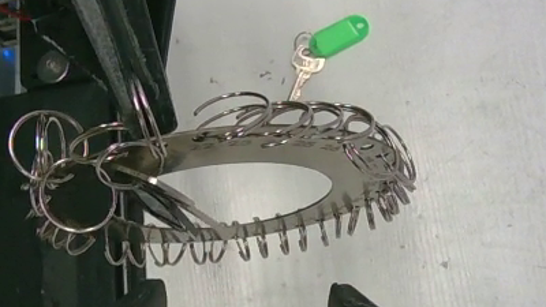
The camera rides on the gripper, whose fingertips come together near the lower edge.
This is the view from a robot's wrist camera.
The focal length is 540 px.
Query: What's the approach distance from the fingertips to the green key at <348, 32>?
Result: 303 millimeters in the pointing direction.
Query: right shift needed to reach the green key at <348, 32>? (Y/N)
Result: Y.
